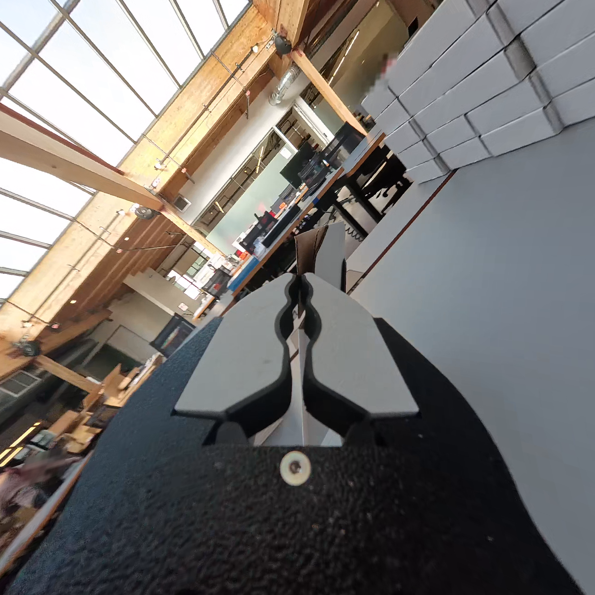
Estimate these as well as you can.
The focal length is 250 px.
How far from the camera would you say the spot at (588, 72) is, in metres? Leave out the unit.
0.340
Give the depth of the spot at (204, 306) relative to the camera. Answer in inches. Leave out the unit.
161.5
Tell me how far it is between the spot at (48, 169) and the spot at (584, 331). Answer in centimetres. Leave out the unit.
389.5
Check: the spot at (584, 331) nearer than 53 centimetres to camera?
Yes.
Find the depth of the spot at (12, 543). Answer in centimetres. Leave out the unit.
236.0
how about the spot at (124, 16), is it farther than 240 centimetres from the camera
Yes.
